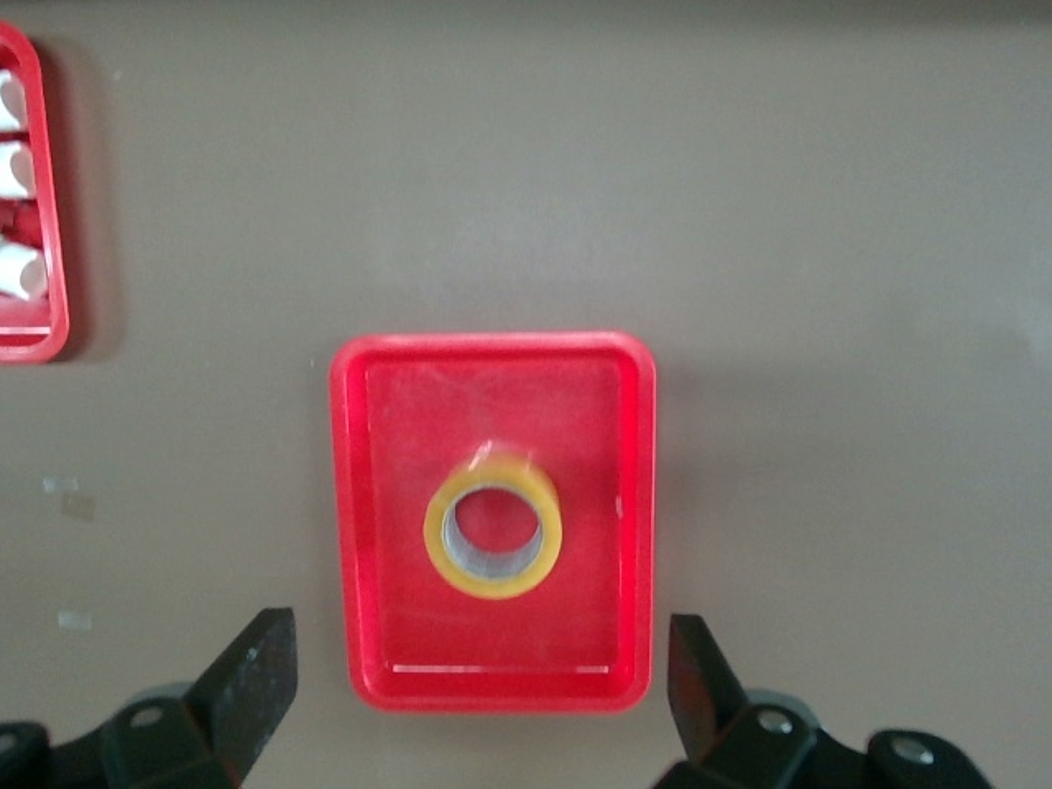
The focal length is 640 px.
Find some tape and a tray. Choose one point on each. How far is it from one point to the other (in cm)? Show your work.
Tape: at (493, 530), depth ≈ 56.5 cm
Tray: at (493, 678), depth ≈ 57.7 cm
Offset in the image plane ≈ 13.8 cm
Depth offset = 57.7 − 56.5 = 1.2 cm
Total distance = √(offset in the image plane² + depth offset²) = √(13.8² + 1.2²) = 13.9 cm
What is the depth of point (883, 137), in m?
0.505
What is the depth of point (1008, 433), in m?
0.537
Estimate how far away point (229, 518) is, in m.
0.571
